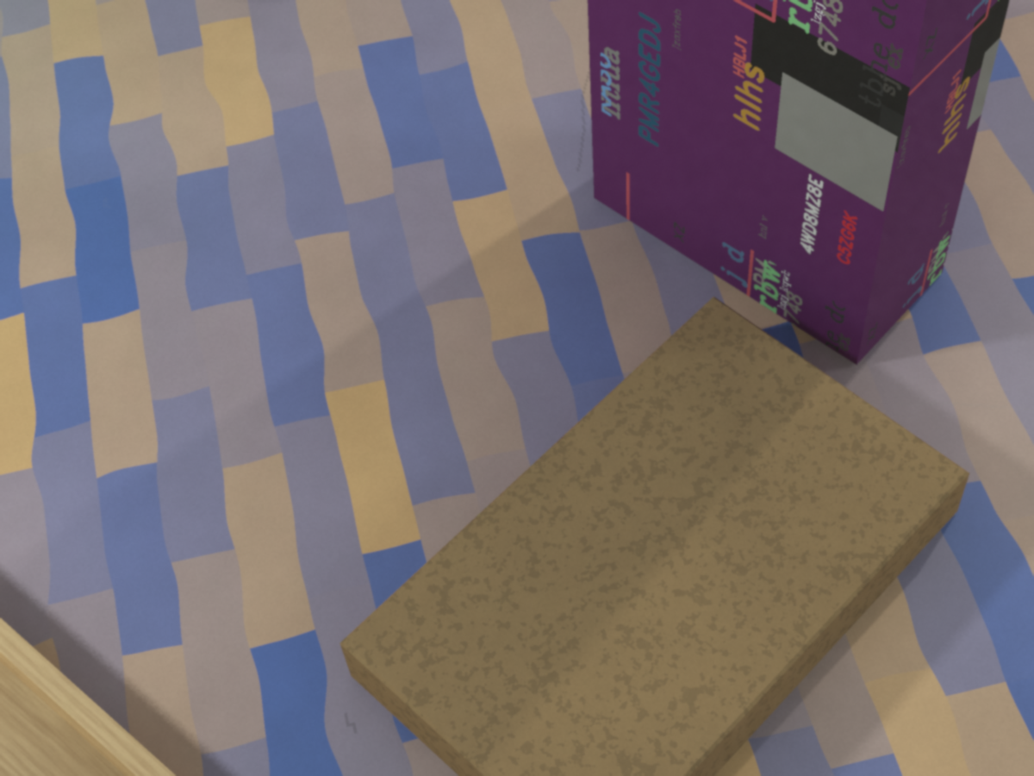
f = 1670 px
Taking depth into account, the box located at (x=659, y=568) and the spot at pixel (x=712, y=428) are 4.2 centimeters apart.
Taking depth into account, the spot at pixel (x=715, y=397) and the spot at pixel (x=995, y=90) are 15.5 centimeters apart.
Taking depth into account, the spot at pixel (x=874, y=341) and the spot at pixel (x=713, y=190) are 6.0 centimeters apart.
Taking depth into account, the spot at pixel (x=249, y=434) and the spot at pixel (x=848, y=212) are 17.0 centimeters apart.
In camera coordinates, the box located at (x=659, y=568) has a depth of 40.1 centimeters.
